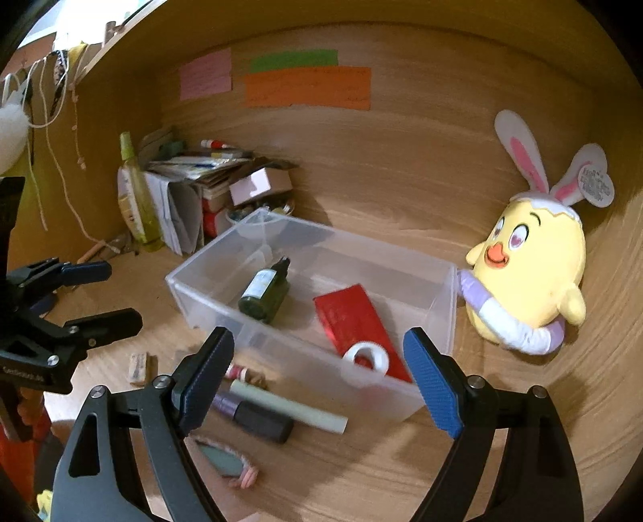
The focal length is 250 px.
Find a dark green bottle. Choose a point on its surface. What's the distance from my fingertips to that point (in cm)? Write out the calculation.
Where the fingertips would meet: at (319, 334), depth ≈ 12.9 cm
Dark green bottle: at (263, 293), depth ≈ 24.8 cm
Ahead = object depth - fingertip depth = 24.8 - 12.9 = 11.9 cm
Right of the fingertips ≈ -5.5 cm
Down from the fingertips ≈ -0.8 cm
Total distance = sqrt(ahead^2 + right^2 + down^2) = sqrt(11.9^2 + (-5.5)^2 + (-0.8)^2) = 13.1 cm
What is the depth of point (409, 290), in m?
0.287
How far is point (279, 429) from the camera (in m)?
0.158
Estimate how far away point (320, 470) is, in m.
0.150
